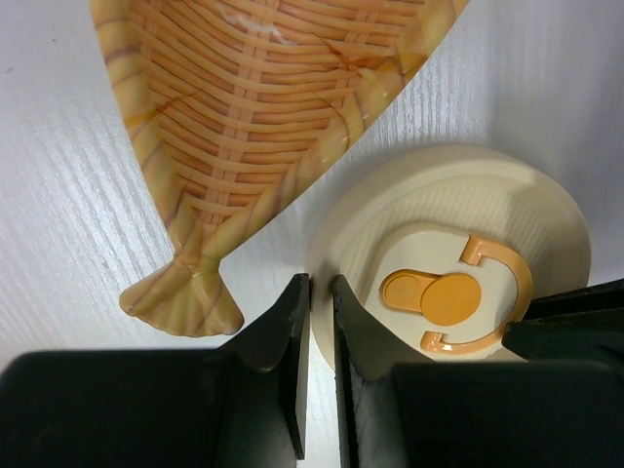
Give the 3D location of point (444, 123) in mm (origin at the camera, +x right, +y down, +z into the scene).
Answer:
(47, -41, 140)

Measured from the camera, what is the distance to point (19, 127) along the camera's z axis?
0.126 meters

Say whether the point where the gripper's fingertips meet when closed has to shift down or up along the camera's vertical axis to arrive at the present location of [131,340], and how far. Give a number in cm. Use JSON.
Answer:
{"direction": "down", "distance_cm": 2.8}

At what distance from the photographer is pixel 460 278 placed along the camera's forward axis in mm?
147

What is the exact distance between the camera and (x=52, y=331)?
161 millimetres

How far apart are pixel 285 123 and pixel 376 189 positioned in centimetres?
4.4

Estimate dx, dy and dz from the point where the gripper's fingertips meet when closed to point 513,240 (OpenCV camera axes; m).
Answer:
(0.077, -0.017, 0.000)

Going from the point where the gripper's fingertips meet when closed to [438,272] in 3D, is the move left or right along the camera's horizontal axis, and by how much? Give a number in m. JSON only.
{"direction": "right", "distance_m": 0.046}

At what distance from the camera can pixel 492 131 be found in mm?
143

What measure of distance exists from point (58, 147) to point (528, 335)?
184mm

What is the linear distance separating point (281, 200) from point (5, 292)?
13.1 cm

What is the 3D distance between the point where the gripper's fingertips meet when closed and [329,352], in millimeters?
29

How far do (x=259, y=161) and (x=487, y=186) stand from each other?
0.086 meters

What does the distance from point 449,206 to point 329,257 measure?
0.049m

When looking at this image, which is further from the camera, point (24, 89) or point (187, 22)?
point (24, 89)

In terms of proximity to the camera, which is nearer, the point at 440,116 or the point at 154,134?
the point at 154,134

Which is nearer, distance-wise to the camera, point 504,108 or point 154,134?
point 154,134

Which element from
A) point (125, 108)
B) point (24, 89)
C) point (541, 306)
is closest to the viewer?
point (125, 108)

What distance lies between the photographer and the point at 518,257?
0.148m

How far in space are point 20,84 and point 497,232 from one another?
0.572 feet

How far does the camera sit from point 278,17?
11.4cm

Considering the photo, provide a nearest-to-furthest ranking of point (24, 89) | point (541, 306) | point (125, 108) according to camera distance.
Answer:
point (125, 108) → point (24, 89) → point (541, 306)

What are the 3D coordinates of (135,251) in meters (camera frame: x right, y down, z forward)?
(-0.072, 0.006, 0.149)

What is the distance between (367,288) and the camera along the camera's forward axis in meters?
0.148

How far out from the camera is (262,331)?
89 millimetres

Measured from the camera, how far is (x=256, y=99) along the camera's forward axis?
0.114m

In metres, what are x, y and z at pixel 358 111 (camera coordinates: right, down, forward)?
(0.011, -0.032, 0.099)
